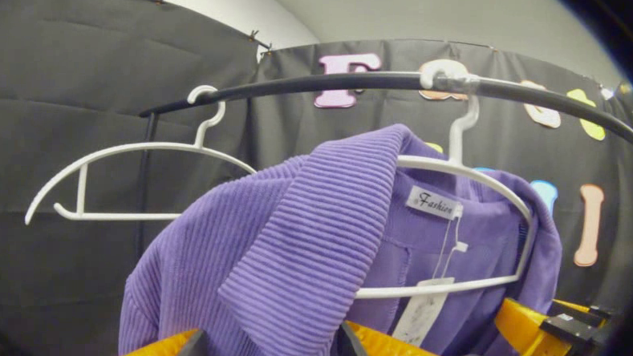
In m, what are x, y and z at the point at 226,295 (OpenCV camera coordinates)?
(-0.038, 0.059, 0.097)

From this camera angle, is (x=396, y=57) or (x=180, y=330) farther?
(x=396, y=57)

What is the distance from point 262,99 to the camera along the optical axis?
113.5 centimetres

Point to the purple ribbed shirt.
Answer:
[281,260]

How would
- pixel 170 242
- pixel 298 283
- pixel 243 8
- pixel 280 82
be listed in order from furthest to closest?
pixel 243 8
pixel 280 82
pixel 170 242
pixel 298 283

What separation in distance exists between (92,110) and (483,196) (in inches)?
40.11

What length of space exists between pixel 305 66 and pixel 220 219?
123.9 centimetres

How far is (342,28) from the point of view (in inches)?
99.86

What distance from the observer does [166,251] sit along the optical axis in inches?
4.47

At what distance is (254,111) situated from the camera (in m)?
1.129

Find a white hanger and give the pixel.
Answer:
(457, 168)

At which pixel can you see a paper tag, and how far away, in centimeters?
[421, 313], 14.9 centimeters

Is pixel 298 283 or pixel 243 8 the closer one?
pixel 298 283

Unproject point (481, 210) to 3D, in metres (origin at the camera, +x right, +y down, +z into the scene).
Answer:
(0.132, 0.024, 0.169)

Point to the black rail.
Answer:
(329, 82)

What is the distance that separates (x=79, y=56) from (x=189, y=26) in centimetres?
58.1

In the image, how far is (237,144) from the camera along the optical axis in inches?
44.09

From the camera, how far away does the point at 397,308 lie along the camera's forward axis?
14.3cm

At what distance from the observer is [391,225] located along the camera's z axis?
0.470ft

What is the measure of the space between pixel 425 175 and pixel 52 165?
3.051 feet

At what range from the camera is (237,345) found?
10.4 cm
